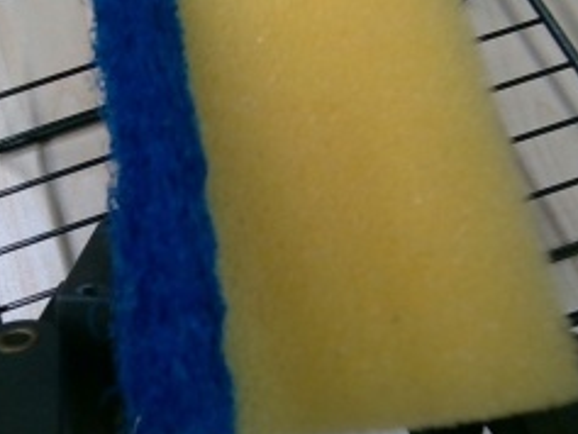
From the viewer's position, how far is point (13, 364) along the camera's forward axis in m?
0.069

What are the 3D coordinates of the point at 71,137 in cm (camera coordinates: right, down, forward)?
(-8.5, -3.1, 19.7)

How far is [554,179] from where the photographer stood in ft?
0.681

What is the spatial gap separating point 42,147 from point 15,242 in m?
0.039

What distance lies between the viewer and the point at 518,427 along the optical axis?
71 millimetres

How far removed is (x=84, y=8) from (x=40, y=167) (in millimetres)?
75

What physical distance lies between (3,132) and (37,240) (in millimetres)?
49

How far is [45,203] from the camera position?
0.188 meters

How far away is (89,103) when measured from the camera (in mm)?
202

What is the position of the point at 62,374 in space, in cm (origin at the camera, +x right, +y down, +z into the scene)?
(-3.1, 2.2, 7.0)

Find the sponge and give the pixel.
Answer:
(347,184)

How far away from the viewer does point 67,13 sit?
0.703 feet

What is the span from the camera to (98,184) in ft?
0.631

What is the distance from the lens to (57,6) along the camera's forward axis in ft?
0.706
